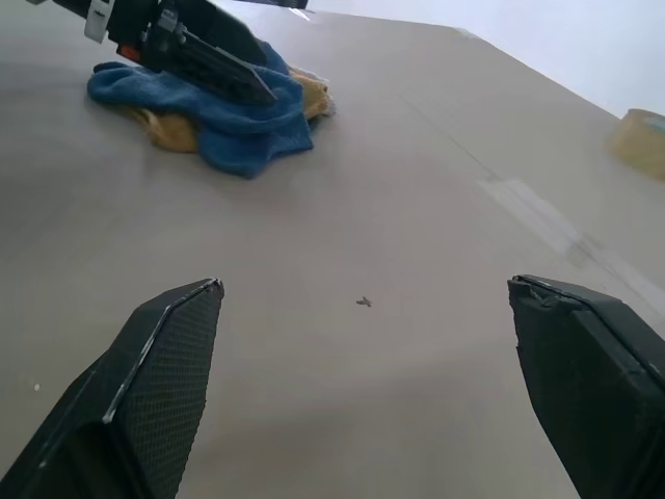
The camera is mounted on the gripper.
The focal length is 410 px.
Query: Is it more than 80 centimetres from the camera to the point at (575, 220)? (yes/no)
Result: No.
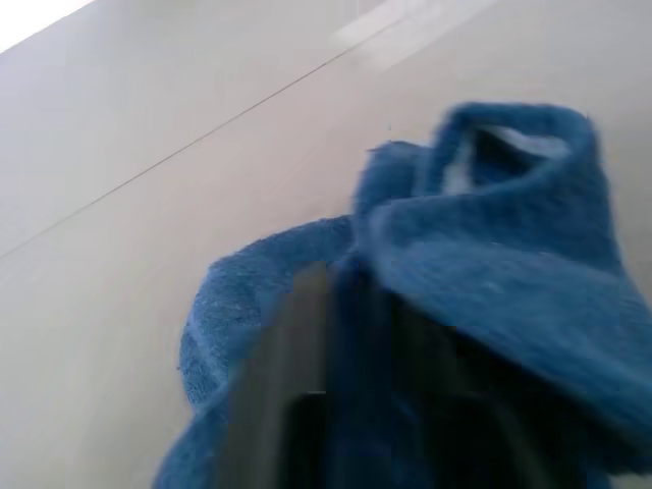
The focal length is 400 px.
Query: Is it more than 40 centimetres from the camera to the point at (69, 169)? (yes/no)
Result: No.
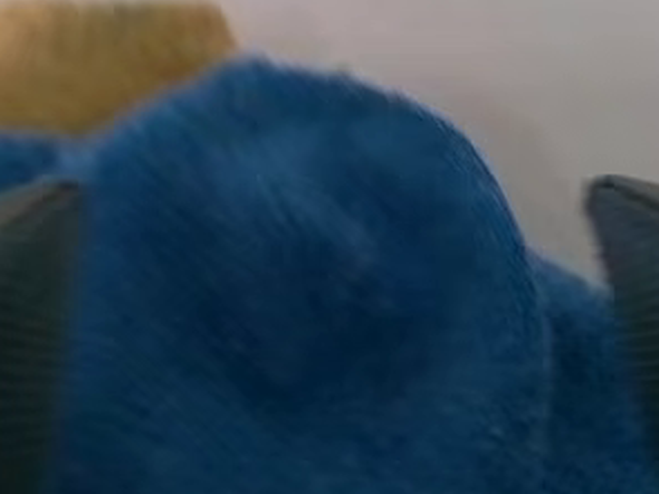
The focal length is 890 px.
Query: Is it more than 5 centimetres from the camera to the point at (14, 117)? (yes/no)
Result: Yes.
